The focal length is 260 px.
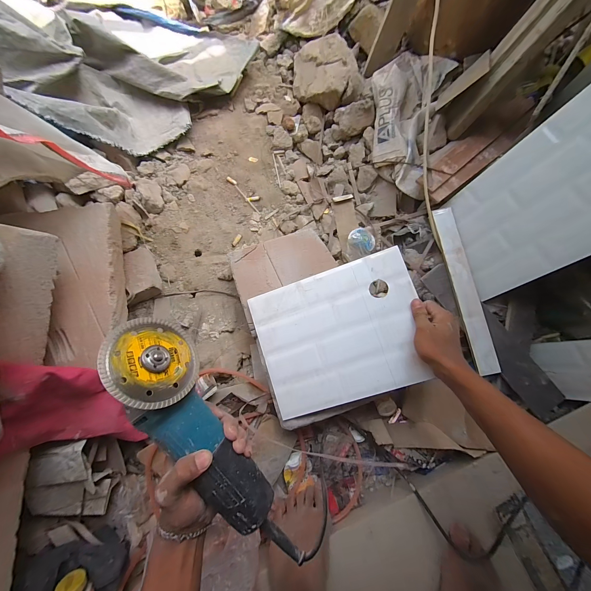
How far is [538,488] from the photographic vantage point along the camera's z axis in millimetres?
303

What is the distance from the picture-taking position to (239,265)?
570 mm

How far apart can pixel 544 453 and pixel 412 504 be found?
31.8cm

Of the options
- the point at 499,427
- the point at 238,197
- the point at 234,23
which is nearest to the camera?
the point at 499,427

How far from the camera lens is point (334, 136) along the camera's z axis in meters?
0.71

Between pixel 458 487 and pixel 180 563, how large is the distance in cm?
52.3

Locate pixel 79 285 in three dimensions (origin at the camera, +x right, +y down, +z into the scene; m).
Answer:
(-0.376, -0.018, 0.451)

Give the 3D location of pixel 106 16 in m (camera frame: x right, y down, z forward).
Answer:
(-0.627, -0.926, 0.860)

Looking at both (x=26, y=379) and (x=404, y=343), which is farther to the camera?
(x=404, y=343)

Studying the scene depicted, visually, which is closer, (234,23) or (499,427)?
(499,427)

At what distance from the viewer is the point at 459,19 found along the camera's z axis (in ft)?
1.83

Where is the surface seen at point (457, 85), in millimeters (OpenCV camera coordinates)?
(366, -474, 584)

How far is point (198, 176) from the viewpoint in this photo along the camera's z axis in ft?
2.28

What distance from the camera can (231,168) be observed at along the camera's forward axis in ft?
2.34

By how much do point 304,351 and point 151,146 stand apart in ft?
2.09

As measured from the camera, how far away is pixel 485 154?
61.5 cm

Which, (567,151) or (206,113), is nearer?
(567,151)

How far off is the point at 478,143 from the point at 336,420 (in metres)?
0.73

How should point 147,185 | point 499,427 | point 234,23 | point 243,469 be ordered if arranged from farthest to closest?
point 234,23 → point 147,185 → point 499,427 → point 243,469

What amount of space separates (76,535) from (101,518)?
1.56 inches

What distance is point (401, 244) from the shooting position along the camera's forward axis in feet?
2.25

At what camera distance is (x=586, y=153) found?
42.5 centimetres

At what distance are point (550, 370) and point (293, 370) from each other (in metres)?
0.64
